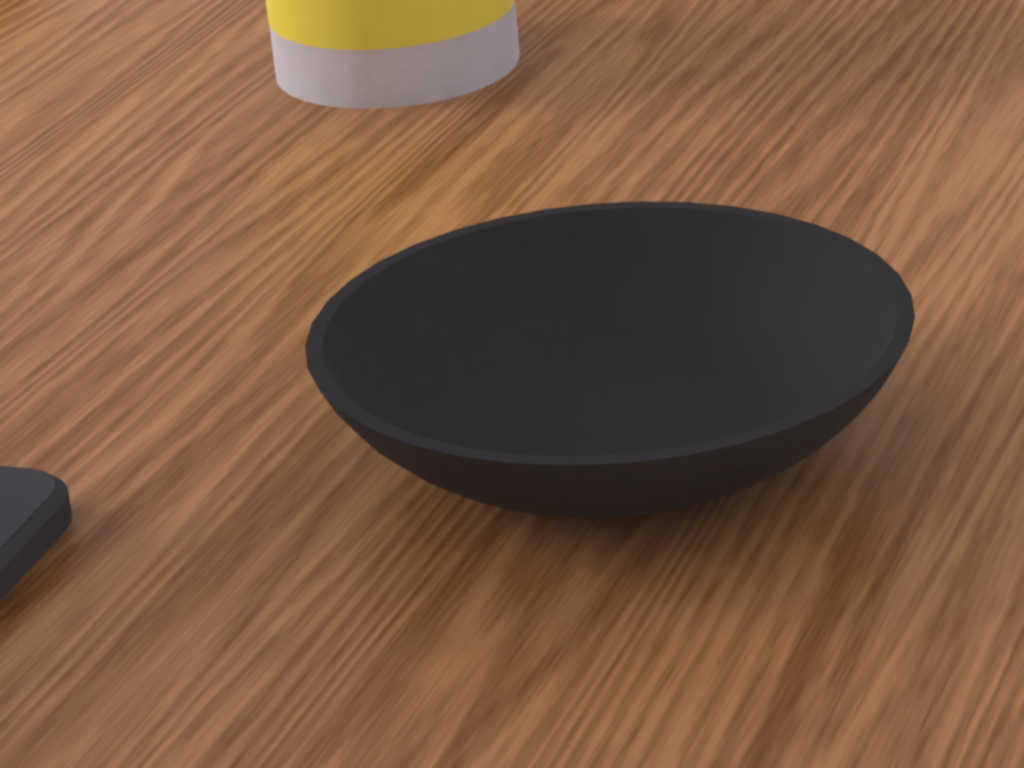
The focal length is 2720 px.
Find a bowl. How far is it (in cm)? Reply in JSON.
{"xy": [611, 353], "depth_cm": 51.6}
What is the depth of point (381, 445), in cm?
45.3
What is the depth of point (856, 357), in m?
0.484
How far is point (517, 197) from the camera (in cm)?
60.0
